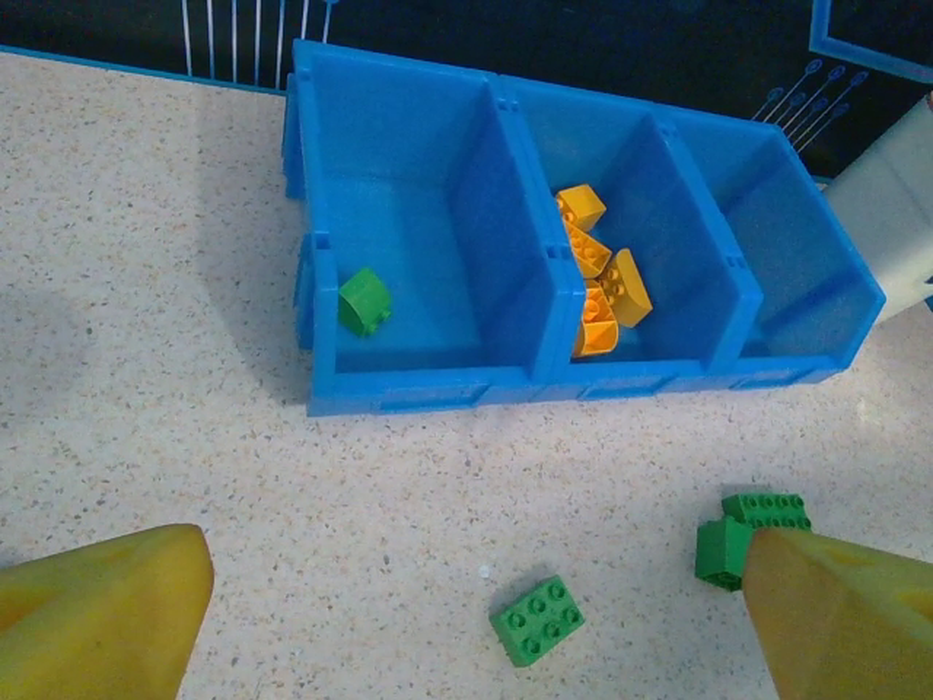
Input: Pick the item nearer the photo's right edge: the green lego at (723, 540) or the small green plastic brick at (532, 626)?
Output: The green lego
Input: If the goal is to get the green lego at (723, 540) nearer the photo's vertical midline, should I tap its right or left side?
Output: Right
